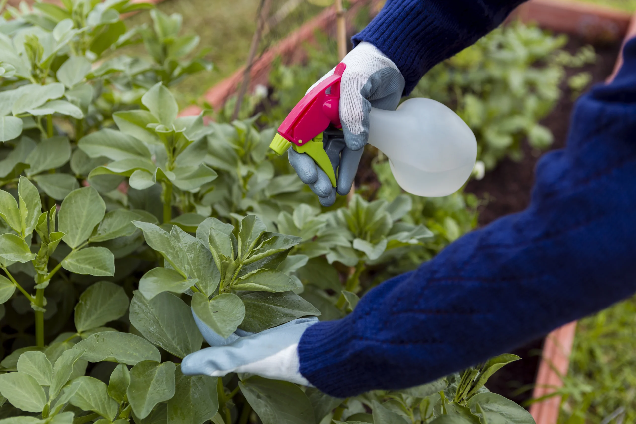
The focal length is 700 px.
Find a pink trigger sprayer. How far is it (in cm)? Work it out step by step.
Position in the image: (393, 133)
Opposite edges: (287, 116), (476, 158)
Span in the image = sqrt((476 - 287)^2 + (158 - 116)^2) = 194 px
Physical span: about 18.8 cm
Depth = focal length * physical span / span in the image = 700 * 18.8 / 194 = 67.8 cm
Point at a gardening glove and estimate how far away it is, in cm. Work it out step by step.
Position in the image: (353, 113)
Opposite edges: (320, 203), (381, 52)
Span in the image = sqrt((381 - 320)^2 + (203 - 52)^2) = 163 px
Physical span: about 15.9 cm
Depth = focal length * physical span / span in the image = 700 * 15.9 / 163 = 68.3 cm
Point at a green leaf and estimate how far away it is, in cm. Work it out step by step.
Position in the image: (117, 348)
Opposite edges: (74, 346), (158, 351)
Span in the image = sqrt((158 - 74)^2 + (351 - 346)^2) = 84 px
Physical span: about 7.3 cm
Depth = focal length * physical span / span in the image = 700 * 7.3 / 84 = 60.8 cm
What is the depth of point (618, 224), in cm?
48.6
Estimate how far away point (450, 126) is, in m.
0.68
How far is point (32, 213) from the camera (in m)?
0.64
